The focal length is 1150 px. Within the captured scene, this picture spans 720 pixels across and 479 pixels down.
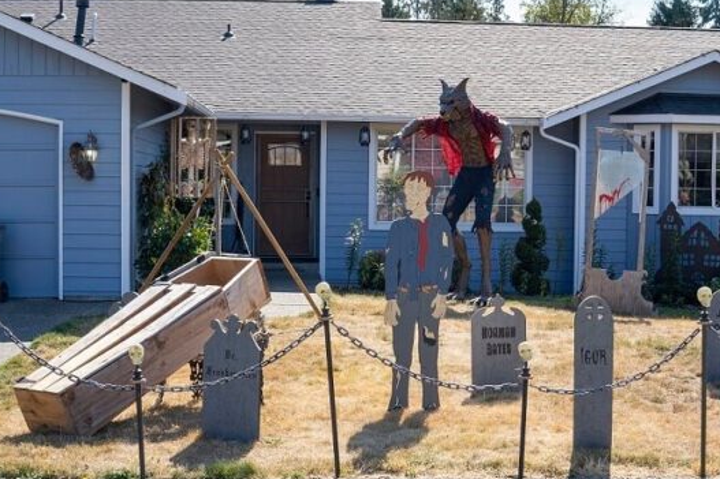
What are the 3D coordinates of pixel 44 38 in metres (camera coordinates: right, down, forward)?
(-3.74, -2.38, 13.74)

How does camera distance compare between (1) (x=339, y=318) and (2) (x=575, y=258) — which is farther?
(2) (x=575, y=258)

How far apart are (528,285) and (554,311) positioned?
8.19ft

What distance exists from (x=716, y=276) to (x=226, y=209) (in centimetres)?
771

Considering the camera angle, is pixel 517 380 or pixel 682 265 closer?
pixel 517 380

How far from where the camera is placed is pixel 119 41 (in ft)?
62.2

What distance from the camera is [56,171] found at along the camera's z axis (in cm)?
1421

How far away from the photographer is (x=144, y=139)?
49.1 ft

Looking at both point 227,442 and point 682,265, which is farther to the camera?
point 682,265

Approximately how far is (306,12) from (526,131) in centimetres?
606

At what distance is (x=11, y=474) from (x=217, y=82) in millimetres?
11343

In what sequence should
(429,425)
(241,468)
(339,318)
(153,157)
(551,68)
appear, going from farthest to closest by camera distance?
1. (551,68)
2. (153,157)
3. (339,318)
4. (429,425)
5. (241,468)

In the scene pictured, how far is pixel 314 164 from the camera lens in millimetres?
19154

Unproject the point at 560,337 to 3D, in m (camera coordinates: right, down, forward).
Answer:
(2.03, 0.99, 11.60)

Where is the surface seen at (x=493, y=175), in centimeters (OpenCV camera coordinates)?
(152, -73, 1304)

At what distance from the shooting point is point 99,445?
755 cm

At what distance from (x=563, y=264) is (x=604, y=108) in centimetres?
238

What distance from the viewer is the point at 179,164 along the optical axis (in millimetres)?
14419

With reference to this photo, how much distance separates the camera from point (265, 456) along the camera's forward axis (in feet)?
24.0

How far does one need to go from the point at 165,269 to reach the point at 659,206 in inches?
272

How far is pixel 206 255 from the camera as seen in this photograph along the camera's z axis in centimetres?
1046

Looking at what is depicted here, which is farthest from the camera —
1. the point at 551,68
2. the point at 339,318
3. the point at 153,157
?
the point at 551,68

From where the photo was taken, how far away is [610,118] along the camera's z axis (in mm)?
16174
